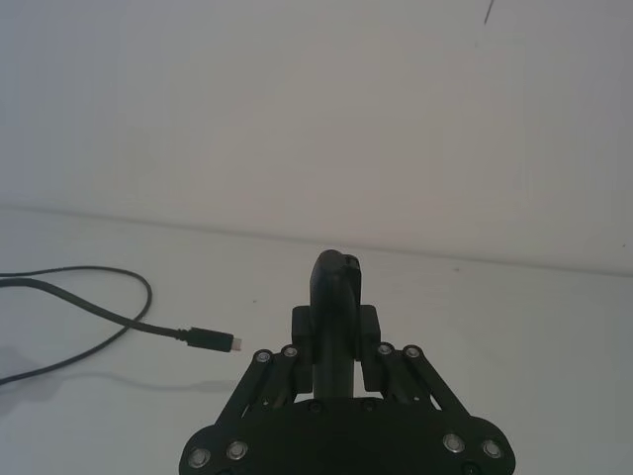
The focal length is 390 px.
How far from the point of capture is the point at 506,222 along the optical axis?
0.529 meters

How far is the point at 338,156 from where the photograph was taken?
20.76 inches

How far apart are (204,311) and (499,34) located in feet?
1.487

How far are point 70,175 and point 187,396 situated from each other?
46.3 centimetres

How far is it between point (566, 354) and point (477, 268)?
16.1 centimetres

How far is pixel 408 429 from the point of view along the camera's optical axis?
103 mm

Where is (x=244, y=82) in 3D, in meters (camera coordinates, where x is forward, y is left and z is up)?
(0.505, 0.094, 0.200)

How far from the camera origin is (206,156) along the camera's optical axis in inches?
21.93

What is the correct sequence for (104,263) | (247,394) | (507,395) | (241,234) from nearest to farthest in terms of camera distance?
(247,394), (507,395), (104,263), (241,234)

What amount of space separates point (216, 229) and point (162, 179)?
10.8cm

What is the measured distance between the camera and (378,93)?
19.14 inches

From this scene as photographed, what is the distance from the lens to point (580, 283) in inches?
19.26

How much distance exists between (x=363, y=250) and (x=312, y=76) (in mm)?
242

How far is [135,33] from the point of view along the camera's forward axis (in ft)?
1.642

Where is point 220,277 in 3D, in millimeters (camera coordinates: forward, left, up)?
(481, 119, -50)

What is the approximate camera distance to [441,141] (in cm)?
49.8

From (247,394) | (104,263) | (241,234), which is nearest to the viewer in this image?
(247,394)

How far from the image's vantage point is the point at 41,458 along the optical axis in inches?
10.60

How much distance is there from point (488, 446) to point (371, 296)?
355 mm

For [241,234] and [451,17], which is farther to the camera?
[241,234]

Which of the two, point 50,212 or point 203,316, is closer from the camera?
point 203,316

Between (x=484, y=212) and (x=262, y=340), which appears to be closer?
(x=262, y=340)

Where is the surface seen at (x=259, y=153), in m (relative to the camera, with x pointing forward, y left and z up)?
(0.543, 0.079, 0.115)
